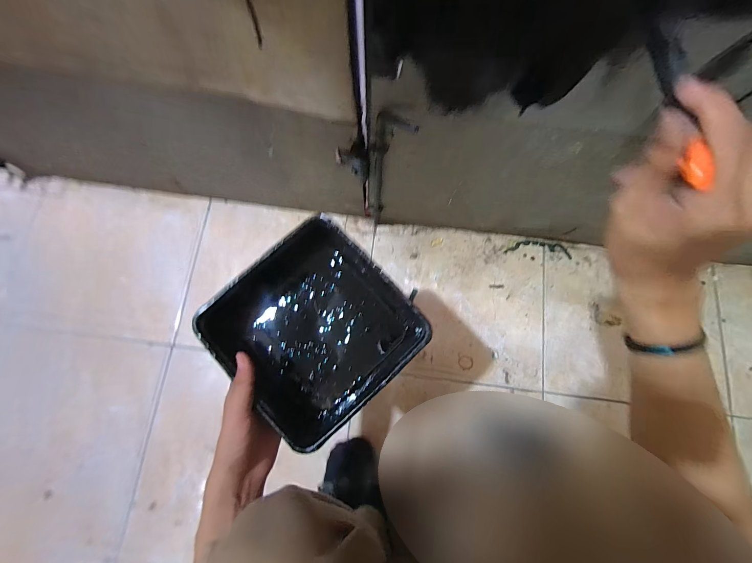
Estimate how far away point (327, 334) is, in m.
0.351
